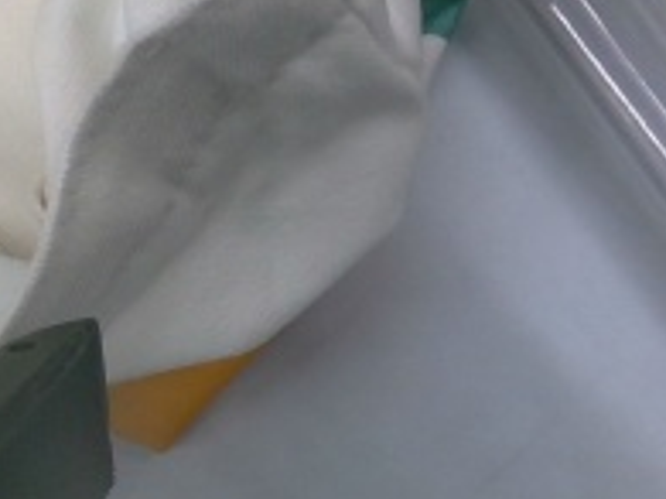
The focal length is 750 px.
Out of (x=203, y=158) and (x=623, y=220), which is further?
(x=623, y=220)

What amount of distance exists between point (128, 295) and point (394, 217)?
5.2 cm

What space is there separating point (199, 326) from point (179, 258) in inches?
0.63

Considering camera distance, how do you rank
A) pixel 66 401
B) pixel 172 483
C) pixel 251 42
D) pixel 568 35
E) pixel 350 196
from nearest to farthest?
pixel 66 401 < pixel 251 42 < pixel 350 196 < pixel 568 35 < pixel 172 483

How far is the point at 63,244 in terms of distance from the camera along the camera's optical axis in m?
0.10

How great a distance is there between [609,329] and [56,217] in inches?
5.67

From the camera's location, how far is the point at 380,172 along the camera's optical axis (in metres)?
0.14

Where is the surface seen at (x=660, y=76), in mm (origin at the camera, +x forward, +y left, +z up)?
(184, -81, 42)

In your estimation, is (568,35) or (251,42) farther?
(568,35)

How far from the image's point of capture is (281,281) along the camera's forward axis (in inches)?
5.61

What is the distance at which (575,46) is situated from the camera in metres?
0.19

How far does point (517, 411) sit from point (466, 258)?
0.143ft

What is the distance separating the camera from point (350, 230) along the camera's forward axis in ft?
0.47

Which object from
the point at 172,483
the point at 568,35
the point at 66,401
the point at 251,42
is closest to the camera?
the point at 66,401

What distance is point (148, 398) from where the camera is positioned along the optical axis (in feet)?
0.61

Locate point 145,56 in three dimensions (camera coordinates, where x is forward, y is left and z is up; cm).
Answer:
(9.8, 2.4, 2.5)

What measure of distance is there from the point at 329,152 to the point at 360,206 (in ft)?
0.04

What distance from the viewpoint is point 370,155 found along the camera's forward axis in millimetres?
135

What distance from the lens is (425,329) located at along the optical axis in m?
0.20

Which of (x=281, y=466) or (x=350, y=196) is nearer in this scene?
(x=350, y=196)

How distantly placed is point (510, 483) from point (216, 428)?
3.24 inches

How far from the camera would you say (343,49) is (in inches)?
4.41

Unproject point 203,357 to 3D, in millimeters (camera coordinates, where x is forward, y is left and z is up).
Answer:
(144, 25, -21)
